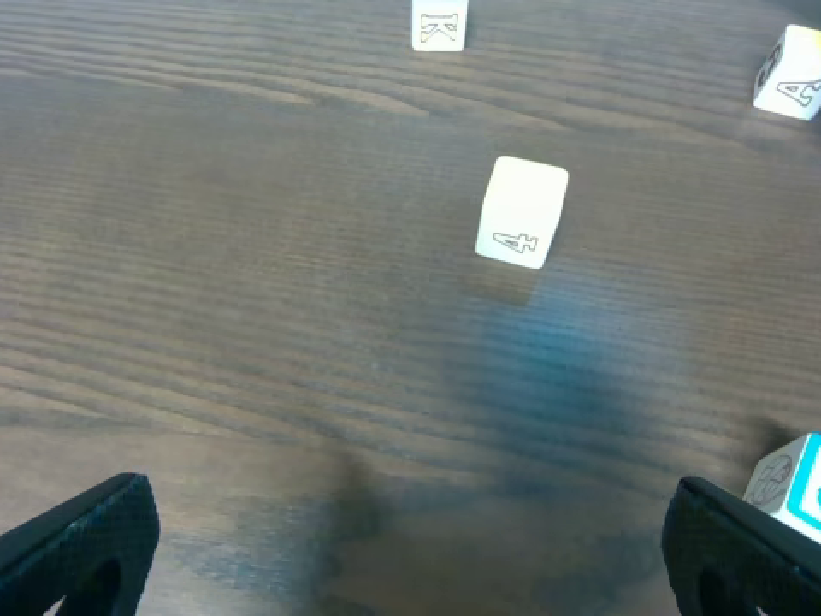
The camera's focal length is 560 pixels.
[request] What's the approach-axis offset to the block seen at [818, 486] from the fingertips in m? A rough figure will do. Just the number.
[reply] 0.05
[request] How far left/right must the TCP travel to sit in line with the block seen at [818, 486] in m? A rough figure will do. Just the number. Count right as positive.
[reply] +0.12
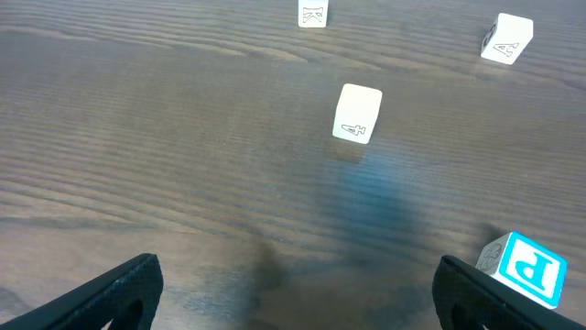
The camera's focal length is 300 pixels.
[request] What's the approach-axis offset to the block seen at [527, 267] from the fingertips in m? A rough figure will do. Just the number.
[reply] 0.05
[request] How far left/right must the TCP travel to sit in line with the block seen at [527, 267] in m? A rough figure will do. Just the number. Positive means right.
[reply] +0.12
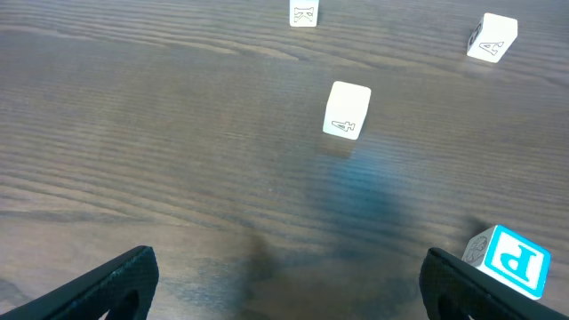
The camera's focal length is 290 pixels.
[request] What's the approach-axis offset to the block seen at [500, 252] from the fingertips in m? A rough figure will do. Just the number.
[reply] 0.05
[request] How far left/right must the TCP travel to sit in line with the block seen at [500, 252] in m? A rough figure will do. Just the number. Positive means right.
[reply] +0.12
